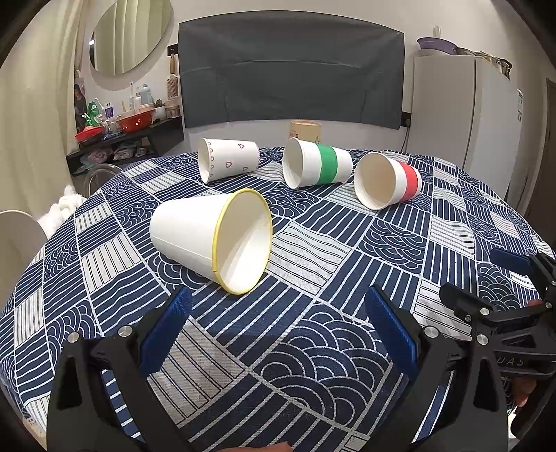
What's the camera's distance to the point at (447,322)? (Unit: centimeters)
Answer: 12.1
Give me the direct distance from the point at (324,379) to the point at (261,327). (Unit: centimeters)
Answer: 5.6
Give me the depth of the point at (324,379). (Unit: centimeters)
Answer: 10.3
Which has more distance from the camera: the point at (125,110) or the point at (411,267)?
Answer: point at (125,110)
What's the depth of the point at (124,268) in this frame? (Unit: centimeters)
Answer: 17.2
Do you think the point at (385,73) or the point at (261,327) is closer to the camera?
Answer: point at (261,327)
